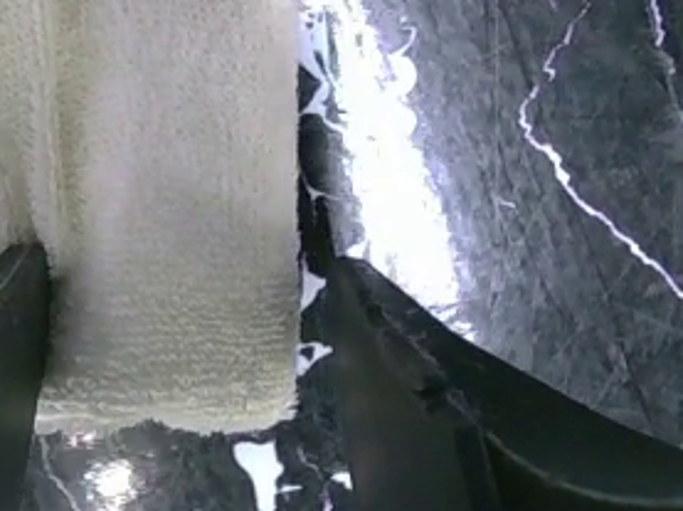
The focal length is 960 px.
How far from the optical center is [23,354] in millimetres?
130

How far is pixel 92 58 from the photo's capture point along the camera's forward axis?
5.32 inches

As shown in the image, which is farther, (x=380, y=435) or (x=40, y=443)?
(x=40, y=443)

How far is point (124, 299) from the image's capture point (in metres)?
0.147

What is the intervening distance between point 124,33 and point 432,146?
5.4 cm

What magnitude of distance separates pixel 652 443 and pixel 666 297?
0.091 m

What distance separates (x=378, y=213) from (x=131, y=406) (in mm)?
50

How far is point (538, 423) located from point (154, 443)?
9.3 centimetres

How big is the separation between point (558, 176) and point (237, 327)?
58 millimetres

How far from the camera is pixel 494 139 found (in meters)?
0.160

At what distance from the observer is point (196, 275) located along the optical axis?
0.484ft

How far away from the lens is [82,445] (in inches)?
6.49

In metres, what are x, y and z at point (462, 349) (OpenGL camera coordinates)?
(0.013, -0.010, -0.110)

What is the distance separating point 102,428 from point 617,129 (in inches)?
3.82

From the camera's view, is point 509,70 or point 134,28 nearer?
point 134,28

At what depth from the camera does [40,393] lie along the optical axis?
0.150 meters

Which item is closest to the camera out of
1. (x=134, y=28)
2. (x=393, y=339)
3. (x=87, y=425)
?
(x=393, y=339)

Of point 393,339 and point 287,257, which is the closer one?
point 393,339

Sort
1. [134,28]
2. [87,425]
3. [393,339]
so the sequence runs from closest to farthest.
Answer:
[393,339] → [134,28] → [87,425]

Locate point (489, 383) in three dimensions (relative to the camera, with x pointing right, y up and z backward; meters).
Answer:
(0.014, -0.012, -0.100)

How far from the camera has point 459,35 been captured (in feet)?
0.505

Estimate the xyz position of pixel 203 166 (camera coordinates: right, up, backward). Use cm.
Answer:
(-2.1, 1.3, -14.3)

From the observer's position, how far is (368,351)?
5.00 inches
